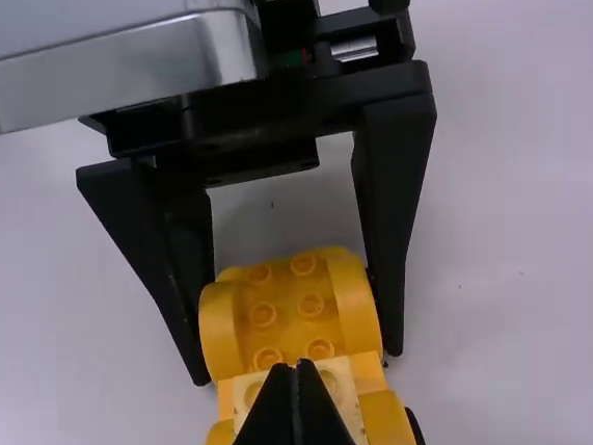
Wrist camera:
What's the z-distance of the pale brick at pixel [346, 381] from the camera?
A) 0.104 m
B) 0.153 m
A
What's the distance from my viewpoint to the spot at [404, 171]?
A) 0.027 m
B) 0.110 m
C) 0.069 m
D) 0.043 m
B
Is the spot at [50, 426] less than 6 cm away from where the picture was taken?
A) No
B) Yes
A
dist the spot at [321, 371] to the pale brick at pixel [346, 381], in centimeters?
0.7 cm
